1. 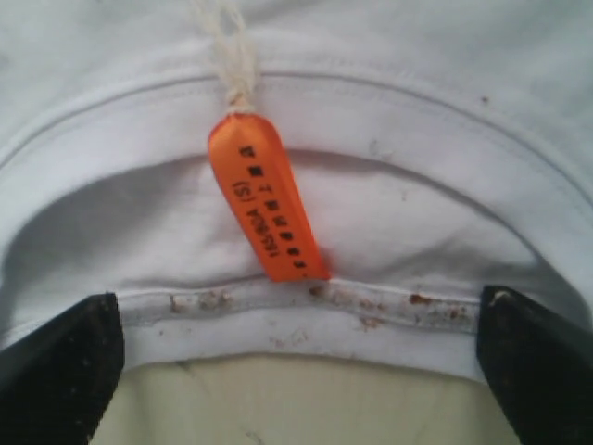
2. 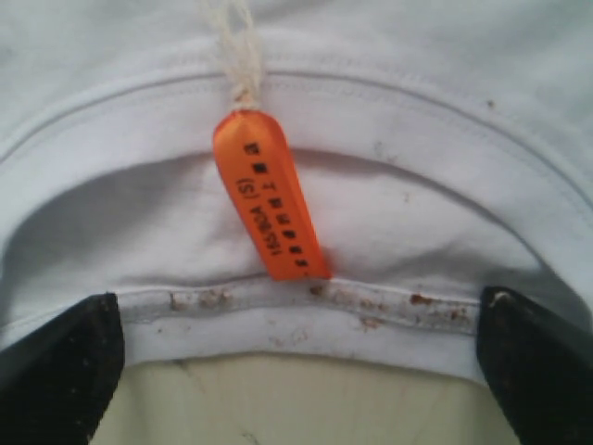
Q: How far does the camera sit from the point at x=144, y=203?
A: It's roughly 122mm from the lens.
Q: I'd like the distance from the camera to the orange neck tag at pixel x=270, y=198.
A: Its depth is about 102mm.
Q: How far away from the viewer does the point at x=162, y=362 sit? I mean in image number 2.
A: About 141mm.
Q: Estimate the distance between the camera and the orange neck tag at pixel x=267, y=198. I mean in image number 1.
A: Its depth is about 101mm.
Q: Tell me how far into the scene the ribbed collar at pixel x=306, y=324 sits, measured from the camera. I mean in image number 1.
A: Approximately 130mm.
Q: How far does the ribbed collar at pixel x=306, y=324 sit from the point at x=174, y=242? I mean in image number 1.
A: 44mm or so.
